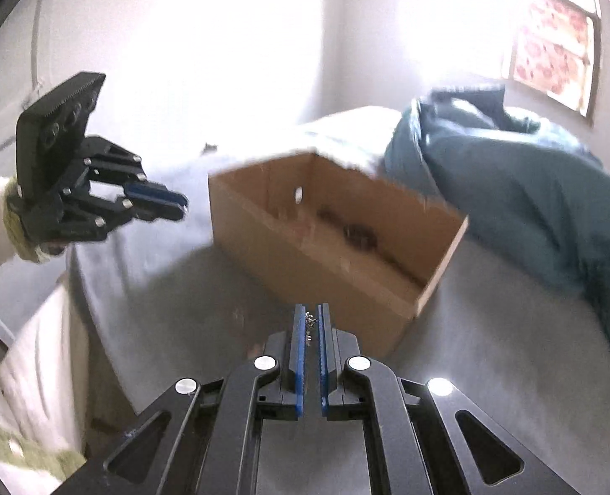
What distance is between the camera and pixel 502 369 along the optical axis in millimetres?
239

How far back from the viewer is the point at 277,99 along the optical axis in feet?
5.26

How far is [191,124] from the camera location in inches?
49.70

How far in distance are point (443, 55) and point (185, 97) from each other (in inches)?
69.59

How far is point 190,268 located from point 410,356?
31.5 cm

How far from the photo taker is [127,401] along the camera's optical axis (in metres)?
0.19

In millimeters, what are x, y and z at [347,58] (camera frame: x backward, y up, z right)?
(-1748, 1618, 340)

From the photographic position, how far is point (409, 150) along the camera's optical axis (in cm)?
56.3

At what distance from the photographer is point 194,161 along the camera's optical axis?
2.090 feet

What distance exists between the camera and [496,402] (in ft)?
0.67

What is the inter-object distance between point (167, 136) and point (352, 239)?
4.233 feet

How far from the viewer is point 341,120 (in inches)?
40.02

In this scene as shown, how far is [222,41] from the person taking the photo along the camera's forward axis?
1.08 meters

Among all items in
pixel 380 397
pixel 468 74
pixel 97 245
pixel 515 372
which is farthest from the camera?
pixel 468 74

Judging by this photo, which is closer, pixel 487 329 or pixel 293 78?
pixel 487 329

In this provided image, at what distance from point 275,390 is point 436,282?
0.658 ft

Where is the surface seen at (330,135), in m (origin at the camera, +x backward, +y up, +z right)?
(-0.871, 0.406, 0.089)

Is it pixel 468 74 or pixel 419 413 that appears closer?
pixel 419 413

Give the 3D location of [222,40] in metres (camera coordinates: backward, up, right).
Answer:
(-1.076, 1.200, -0.492)

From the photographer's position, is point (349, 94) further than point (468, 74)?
Yes

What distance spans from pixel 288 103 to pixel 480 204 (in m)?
1.65

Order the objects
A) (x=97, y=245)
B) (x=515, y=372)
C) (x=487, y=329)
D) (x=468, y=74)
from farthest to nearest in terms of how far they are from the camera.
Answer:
(x=468, y=74) > (x=97, y=245) > (x=487, y=329) > (x=515, y=372)

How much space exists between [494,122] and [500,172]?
439 mm
